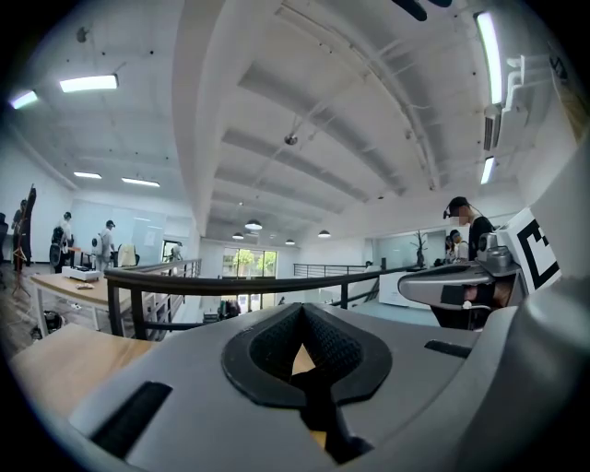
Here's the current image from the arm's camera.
The black railing seen at column 231, row 282 lies at a distance from the spot at pixel column 239, row 175 of about 434 centimetres.
Between the black railing seen at column 231, row 282 and the spot at pixel column 307, row 181, the object deeper in the scene is the spot at pixel column 307, row 181.
The estimated distance from the spot at pixel column 387, row 160 to the spot at pixel column 307, row 181 is 247 centimetres.
Seen from the camera, the spot at pixel column 349, row 161 lies at a depth of 342 centimetres.
Comparing how far the spot at pixel column 194, row 199 and the spot at pixel column 285, row 174 are from the camera, the farther is the spot at pixel column 285, row 174.
In camera coordinates, the spot at pixel column 387, row 160 has a depth of 309 centimetres.
